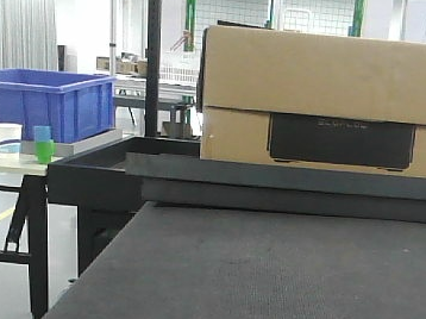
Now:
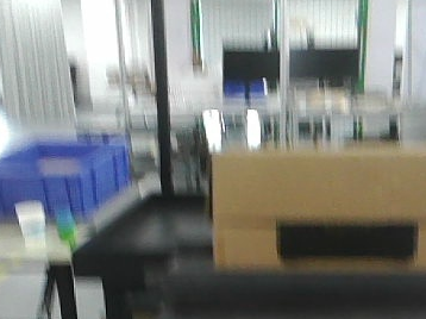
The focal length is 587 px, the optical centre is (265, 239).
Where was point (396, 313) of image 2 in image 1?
[387, 222]
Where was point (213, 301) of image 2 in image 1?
[196, 195]
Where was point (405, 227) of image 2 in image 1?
[402, 132]
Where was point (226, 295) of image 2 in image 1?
[210, 189]
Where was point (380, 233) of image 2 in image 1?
[376, 137]
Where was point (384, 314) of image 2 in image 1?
[375, 221]
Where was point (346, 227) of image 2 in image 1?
[342, 127]
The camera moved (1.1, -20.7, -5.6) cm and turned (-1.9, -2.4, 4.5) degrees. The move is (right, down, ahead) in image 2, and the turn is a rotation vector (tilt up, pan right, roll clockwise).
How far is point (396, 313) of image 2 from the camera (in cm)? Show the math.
In image 1: (387, 222)
Lens distortion: small
With the camera's turn undone = (387, 222) rotated by (1.9, 2.4, -4.5) degrees = (411, 192)
Shift in y = 192 - 313 = -121 px
Pixels from centre = 192 - 239 = -47 px
Depth = (focal length * move down - pixels from centre * move ahead) / shift = (587 * (-20.7) - (-47) * (-5.6)) / (-121) = (-12150.9 - 263.2) / (-121) = -12414.1 / (-121) = 102.6 cm
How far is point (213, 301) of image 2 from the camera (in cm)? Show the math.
In image 1: (196, 195)
Lens distortion: small
With the camera's turn undone = (196, 195) rotated by (1.9, 2.4, -4.5) degrees = (217, 180)
Shift in y = 180 - 301 = -121 px
Pixels from centre = 180 - 239 = -59 px
Depth = (focal length * move down - pixels from centre * move ahead) / shift = (587 * (-20.7) - (-59) * (-5.6)) / (-121) = (-12150.9 - 330.4) / (-121) = -12481.3 / (-121) = 103.2 cm
